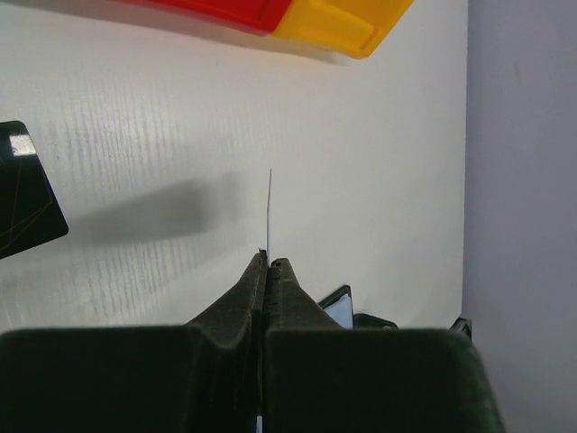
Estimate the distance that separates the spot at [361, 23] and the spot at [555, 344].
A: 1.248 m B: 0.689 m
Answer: B: 0.689 m
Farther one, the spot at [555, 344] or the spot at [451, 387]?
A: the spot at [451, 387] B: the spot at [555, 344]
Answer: B: the spot at [555, 344]
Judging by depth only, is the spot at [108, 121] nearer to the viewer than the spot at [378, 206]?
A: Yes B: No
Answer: A: Yes
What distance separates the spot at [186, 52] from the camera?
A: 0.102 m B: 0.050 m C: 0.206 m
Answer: C: 0.206 m
